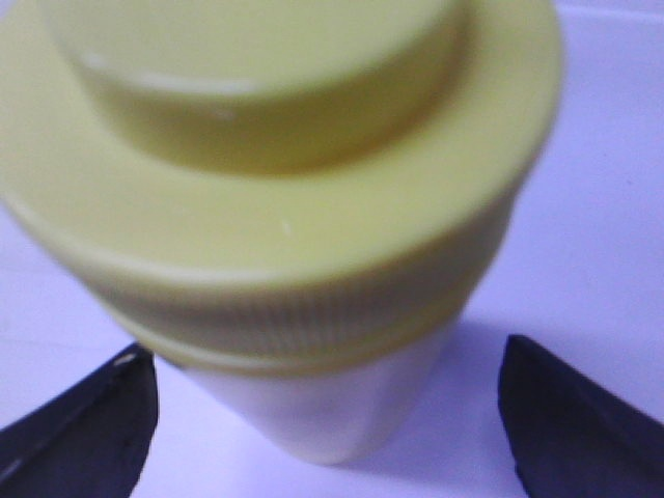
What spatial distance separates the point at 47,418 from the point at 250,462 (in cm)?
12.2

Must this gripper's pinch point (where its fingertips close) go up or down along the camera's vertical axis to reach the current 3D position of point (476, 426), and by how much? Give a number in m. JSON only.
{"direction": "down", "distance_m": 0.038}

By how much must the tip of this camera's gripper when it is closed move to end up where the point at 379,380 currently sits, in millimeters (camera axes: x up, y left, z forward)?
(-2, -9, 3)

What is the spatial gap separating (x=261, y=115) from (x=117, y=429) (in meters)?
0.066

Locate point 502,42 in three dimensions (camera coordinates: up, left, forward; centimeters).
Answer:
(3.4, -3.0, 8.9)

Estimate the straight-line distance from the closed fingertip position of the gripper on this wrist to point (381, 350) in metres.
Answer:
0.016

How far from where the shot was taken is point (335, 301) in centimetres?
7.5

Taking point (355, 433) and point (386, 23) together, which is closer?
point (386, 23)

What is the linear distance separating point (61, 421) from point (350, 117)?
0.064 m

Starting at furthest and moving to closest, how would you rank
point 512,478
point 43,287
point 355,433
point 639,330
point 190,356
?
1. point 43,287
2. point 639,330
3. point 512,478
4. point 355,433
5. point 190,356

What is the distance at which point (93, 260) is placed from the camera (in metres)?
0.065

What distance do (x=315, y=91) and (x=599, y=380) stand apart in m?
0.185

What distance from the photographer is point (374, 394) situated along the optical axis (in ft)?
0.411

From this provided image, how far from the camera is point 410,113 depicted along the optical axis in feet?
0.239

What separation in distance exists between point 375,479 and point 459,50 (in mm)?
157

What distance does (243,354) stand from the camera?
86 mm

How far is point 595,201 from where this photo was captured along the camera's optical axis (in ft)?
0.764

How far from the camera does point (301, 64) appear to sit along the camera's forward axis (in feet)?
0.201

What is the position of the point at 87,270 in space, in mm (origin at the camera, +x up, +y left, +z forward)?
(-4, 31, 66)

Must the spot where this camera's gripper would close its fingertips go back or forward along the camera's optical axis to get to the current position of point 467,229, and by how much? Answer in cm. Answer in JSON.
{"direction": "back", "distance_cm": 2.3}

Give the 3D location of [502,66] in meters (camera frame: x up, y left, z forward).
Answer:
(0.028, -0.028, 0.084)

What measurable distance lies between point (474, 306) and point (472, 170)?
14.6cm

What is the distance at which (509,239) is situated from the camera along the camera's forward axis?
0.741ft

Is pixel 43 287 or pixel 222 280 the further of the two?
pixel 43 287

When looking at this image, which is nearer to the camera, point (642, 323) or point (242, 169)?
point (242, 169)

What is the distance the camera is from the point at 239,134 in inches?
2.47

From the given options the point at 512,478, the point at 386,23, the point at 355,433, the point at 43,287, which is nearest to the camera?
the point at 386,23
